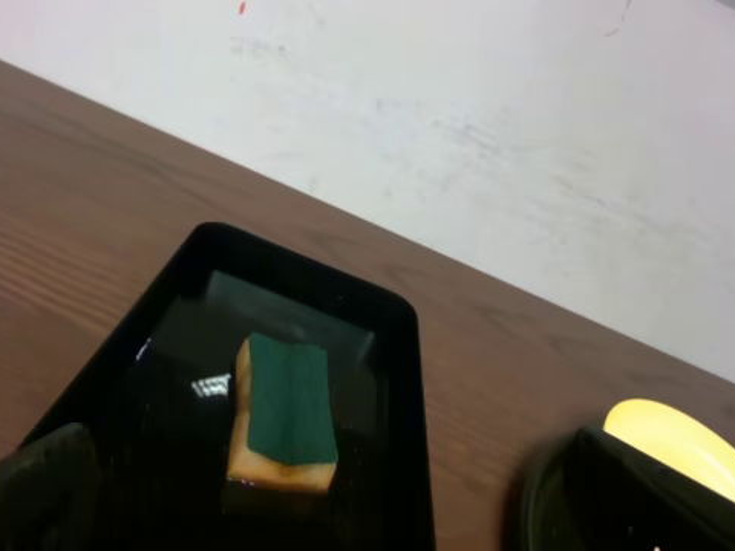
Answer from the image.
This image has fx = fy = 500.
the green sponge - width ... 4.6 centimeters
